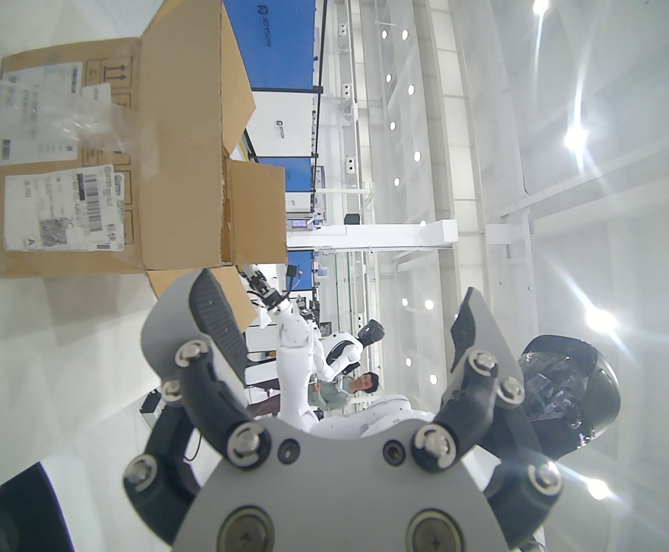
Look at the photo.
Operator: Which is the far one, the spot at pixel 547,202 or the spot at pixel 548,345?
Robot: Of the spot at pixel 547,202 and the spot at pixel 548,345, the one sitting further away is the spot at pixel 547,202.
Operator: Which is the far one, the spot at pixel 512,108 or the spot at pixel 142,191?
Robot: Of the spot at pixel 512,108 and the spot at pixel 142,191, the one sitting further away is the spot at pixel 512,108.
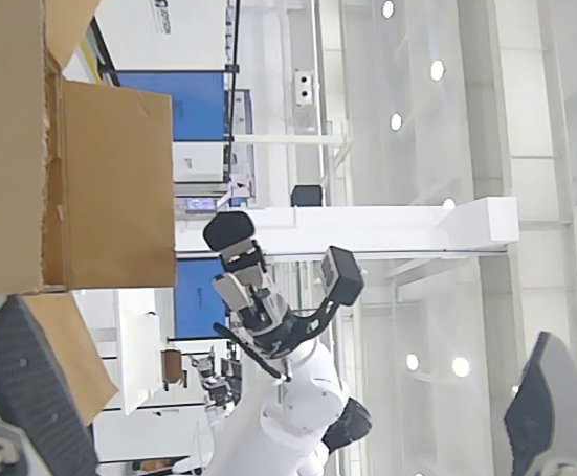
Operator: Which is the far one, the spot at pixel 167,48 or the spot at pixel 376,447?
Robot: Of the spot at pixel 167,48 and the spot at pixel 376,447, the one sitting further away is the spot at pixel 376,447.
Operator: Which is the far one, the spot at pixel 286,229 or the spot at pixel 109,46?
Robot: Of the spot at pixel 286,229 and the spot at pixel 109,46, the one sitting further away is the spot at pixel 286,229.
